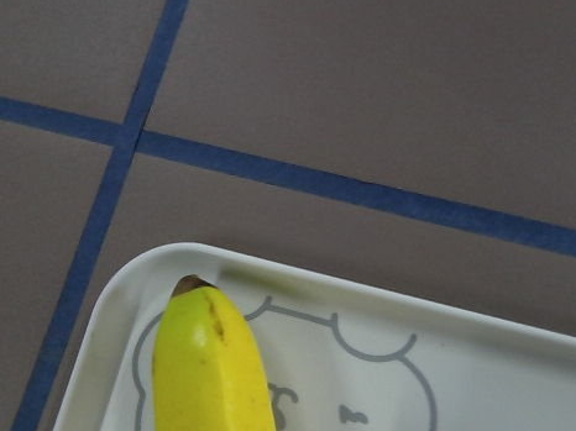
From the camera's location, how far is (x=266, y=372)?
8.13 inches

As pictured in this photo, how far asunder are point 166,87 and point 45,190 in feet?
0.22

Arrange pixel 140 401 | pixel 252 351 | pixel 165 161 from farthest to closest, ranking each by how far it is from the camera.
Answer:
pixel 165 161 > pixel 140 401 > pixel 252 351

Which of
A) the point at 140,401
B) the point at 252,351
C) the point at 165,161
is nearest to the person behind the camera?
the point at 252,351

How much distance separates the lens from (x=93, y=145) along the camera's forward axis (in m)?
0.24

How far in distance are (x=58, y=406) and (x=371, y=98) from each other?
0.17 meters

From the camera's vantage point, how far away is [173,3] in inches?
10.04

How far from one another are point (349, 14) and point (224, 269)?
0.378 ft

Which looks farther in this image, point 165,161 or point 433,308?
point 165,161

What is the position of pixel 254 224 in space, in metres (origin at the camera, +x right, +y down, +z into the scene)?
(-0.013, 0.003, 0.223)

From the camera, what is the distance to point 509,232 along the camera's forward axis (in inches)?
8.03

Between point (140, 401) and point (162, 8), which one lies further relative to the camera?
point (162, 8)

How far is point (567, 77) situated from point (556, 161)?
33mm

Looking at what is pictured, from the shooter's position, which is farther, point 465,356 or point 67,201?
point 67,201

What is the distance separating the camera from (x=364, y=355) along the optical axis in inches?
7.93

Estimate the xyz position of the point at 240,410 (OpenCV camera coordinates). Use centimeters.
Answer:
(-1.4, 5.9, 17.1)

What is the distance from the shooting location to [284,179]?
225 millimetres

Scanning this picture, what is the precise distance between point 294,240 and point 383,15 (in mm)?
98

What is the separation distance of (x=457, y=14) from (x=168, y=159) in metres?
0.13

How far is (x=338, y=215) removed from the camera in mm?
218

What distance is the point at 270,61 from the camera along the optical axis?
23.9 centimetres

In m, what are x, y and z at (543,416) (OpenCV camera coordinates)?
(0.085, 0.067, 0.185)

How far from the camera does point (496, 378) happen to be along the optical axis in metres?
0.19
